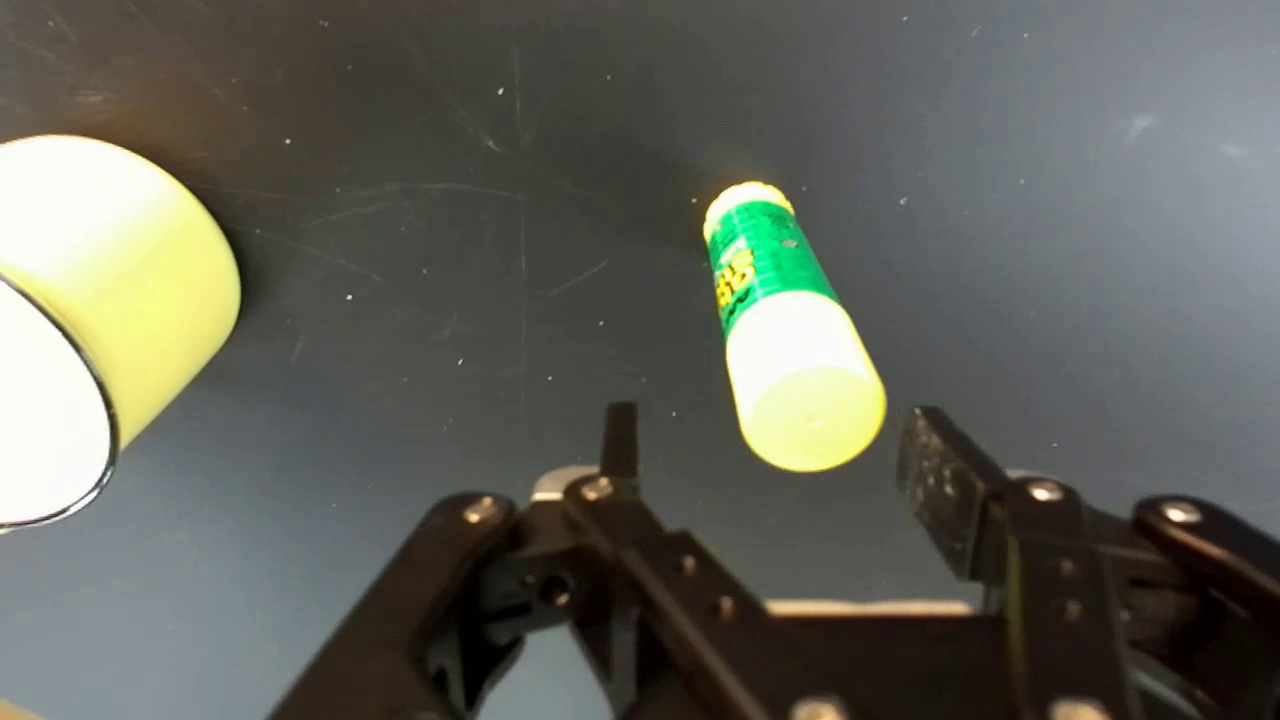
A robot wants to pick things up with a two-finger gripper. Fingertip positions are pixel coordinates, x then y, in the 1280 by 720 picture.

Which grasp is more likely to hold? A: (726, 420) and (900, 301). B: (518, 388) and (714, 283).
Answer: A

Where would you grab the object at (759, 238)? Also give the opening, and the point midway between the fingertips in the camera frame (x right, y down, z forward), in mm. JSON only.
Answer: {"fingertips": [[688, 374], [898, 311]], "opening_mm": 53, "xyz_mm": [36, -5, 180]}

